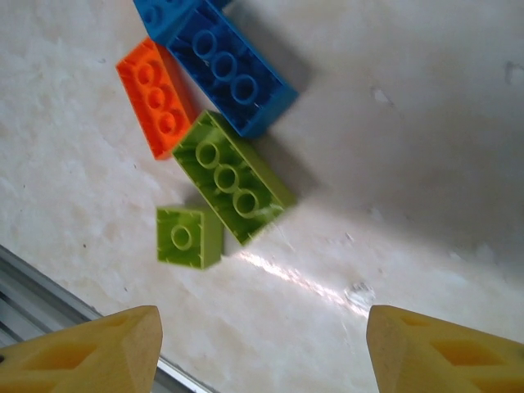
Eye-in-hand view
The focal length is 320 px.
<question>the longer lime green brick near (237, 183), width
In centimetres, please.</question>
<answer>3.4cm.</answer>
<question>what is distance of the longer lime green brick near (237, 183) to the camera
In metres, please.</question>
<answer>0.156m.</answer>
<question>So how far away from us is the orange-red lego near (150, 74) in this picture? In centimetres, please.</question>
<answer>18.8cm.</answer>
